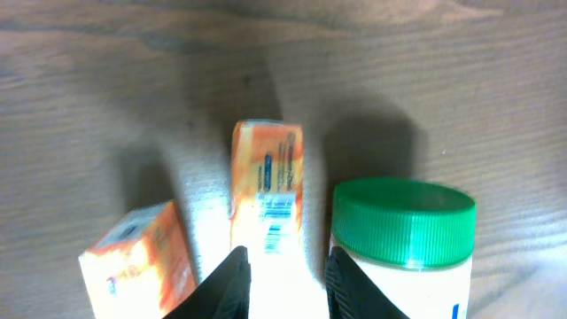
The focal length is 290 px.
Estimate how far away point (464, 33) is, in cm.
17.2
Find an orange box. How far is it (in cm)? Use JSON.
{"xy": [138, 277], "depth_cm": 10.8}
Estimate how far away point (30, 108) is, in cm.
13.8
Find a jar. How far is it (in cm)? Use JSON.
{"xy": [404, 222], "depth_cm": 11.5}
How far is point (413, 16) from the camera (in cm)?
16.4
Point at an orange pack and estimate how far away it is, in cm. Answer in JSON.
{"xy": [267, 165], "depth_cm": 11.1}
